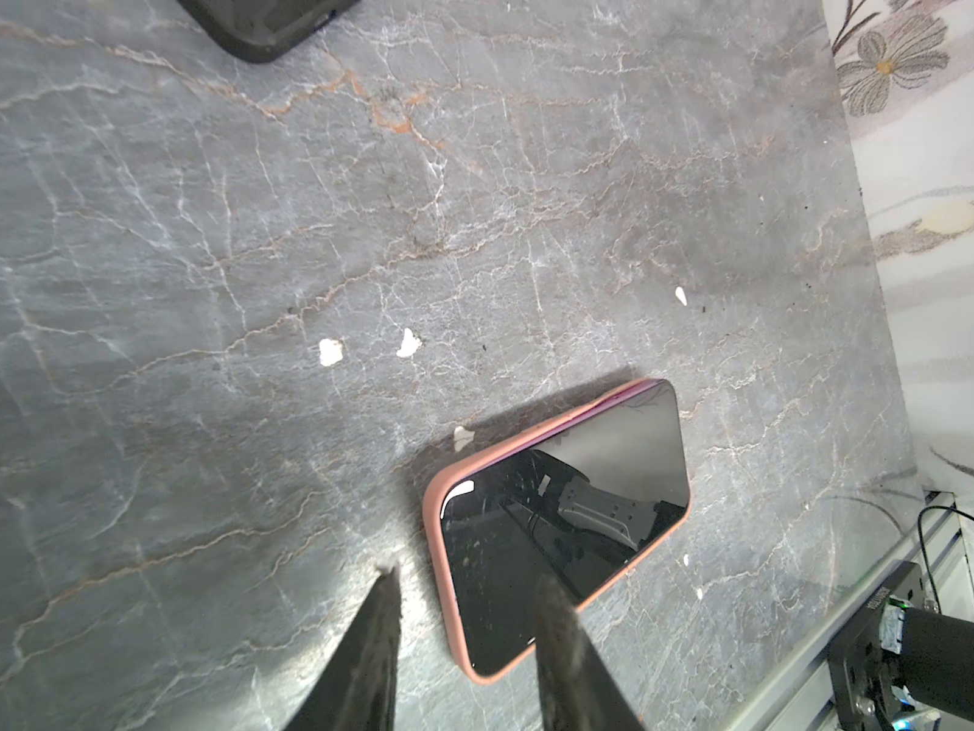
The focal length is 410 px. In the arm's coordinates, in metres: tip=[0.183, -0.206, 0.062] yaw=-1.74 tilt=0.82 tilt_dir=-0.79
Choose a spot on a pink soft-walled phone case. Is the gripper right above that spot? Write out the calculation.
Pink soft-walled phone case: pixel (431, 512)
Going straight down, the gripper lands at: (376, 544)
Gap right in the image: about 0.015 m
Gap up in the image: about 0.011 m
Image right, in the arm's axes = (cos(yaw), sin(yaw)) = (cos(-1.74), sin(-1.74)) = (-0.168, -0.986)
Image up, in the arm's axes = (-sin(yaw), cos(yaw)) = (0.986, -0.168)
Move = gap right * image right + gap up * image up = 0.015 * (-0.168, -0.986) + 0.011 * (0.986, -0.168) = (0.008, -0.017) m
New position = tip + move = (0.183, -0.206) + (0.008, -0.017) = (0.191, -0.223) m
Length of the move = sqrt(0.008^2 + (-0.017)^2) = 0.019 m
Lined up (within 0.02 m)? 0.019 < 0.02, so yes
